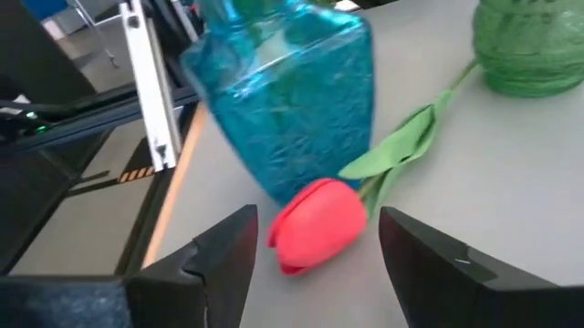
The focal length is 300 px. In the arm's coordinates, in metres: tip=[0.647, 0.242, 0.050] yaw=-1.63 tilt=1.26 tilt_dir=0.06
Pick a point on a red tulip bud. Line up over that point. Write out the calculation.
Red tulip bud: pixel (318, 224)
Spot straight below the gripper: (338, 249)
Offset right in the image ~ -0.004 m
Offset up in the image ~ 0.007 m
Image right, in the arm's axes = (cos(yaw), sin(yaw)) = (cos(-1.63), sin(-1.63)) = (-0.059, -0.998)
Image up, in the arm's axes = (-sin(yaw), cos(yaw)) = (0.998, -0.059)
Move = offset right * image right + offset up * image up = -0.004 * (-0.059, -0.998) + 0.007 * (0.998, -0.059) = (0.007, 0.004) m
Target = tip + move = (0.647, 0.242) + (0.007, 0.004) = (0.654, 0.246) m
Length of the move = sqrt(0.007**2 + 0.004**2) = 0.008 m
Lined up to begin with (within 0.02 m)? 0.008 < 0.02, so yes
